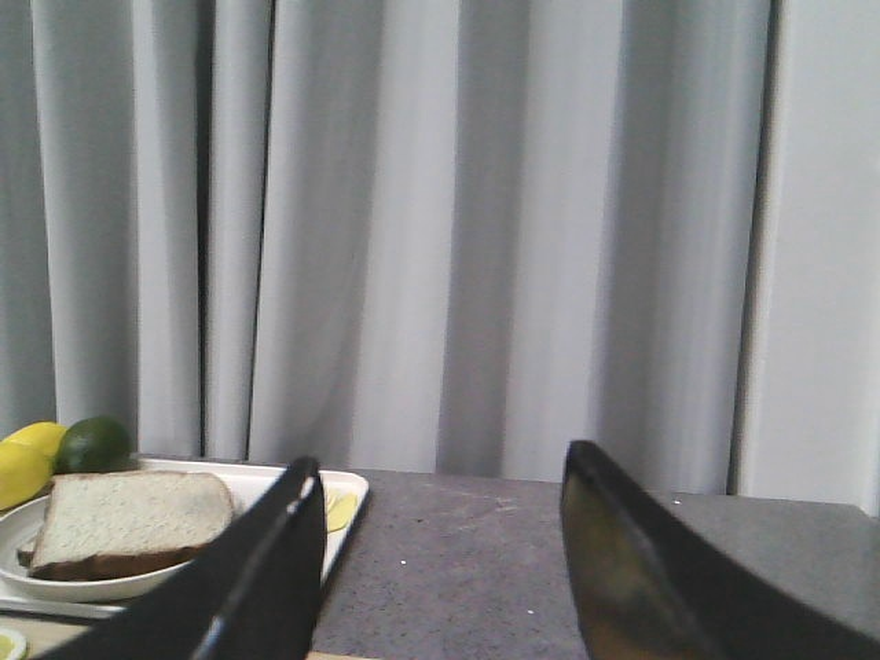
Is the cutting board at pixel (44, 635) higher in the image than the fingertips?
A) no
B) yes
A
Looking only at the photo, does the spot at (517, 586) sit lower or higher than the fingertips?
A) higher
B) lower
B
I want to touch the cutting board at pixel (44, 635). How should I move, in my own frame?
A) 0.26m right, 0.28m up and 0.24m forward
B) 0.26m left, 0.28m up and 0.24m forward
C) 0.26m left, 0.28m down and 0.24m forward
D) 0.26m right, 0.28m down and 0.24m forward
C
